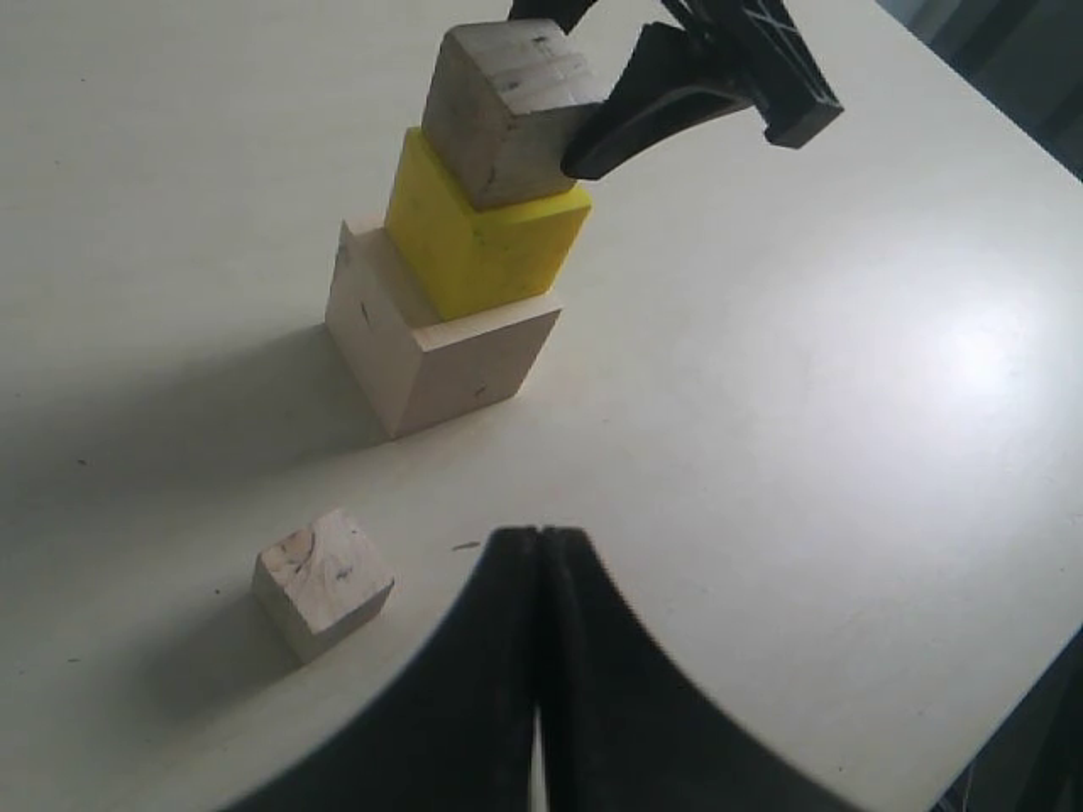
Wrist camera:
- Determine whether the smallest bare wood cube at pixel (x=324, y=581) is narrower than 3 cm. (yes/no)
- No
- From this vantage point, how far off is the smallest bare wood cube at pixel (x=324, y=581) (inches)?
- 12.9 in
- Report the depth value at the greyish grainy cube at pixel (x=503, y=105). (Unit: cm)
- 29.3 cm
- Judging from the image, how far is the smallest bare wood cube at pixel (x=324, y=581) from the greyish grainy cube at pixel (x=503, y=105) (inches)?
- 7.6 in
